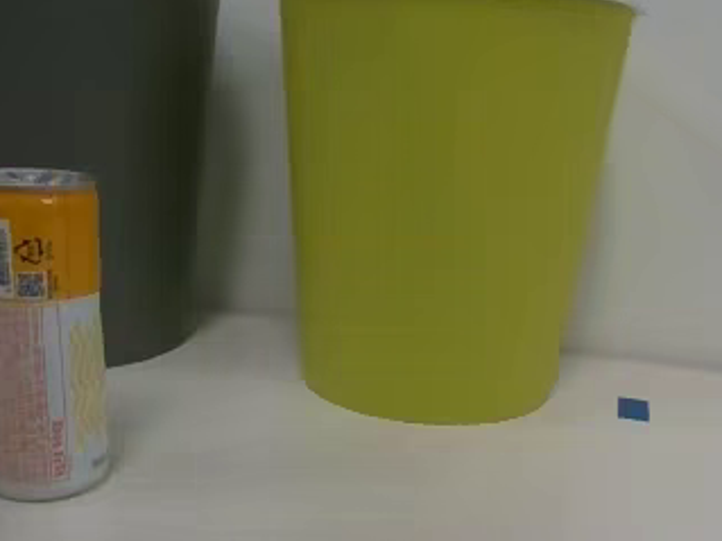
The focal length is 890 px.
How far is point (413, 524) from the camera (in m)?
0.390
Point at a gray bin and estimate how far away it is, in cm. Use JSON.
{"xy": [93, 87], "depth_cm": 47.3}
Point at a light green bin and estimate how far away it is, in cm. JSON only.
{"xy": [453, 191], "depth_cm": 45.0}
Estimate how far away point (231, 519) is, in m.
0.379
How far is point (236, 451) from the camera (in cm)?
44.4
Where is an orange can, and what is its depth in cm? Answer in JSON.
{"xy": [37, 333], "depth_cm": 34.7}
